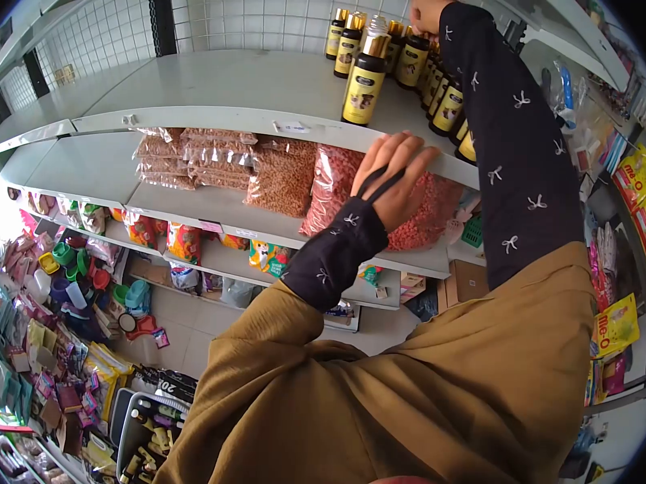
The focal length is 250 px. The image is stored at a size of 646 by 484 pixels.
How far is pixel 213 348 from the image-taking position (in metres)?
0.273

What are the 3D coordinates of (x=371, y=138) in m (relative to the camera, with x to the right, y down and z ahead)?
(0.061, -0.127, 0.285)

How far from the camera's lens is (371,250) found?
0.297 metres

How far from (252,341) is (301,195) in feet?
1.175

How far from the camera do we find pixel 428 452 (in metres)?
0.114

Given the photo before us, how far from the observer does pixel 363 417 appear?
189 millimetres

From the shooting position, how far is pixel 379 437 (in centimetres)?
15.8

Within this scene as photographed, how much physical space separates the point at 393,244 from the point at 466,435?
1.456ft

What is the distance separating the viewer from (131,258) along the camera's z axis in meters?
1.163

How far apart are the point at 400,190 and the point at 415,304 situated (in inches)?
51.35

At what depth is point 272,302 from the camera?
11.40 inches

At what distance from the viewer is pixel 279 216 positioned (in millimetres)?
559

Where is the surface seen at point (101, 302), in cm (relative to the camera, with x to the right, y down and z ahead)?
(-118.1, 31.8, 91.5)

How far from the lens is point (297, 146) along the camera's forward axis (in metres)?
0.492

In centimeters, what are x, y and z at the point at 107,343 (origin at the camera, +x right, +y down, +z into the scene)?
(-118.4, 55.6, 90.6)

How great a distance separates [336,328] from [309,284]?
3.497ft

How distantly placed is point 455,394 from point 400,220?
214 mm
